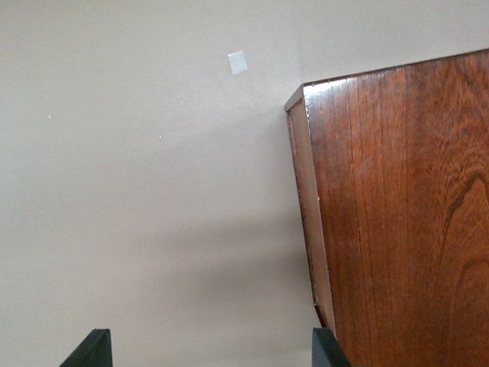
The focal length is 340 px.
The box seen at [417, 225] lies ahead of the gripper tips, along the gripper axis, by 7 inches.
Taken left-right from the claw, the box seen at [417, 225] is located 8 inches to the right.
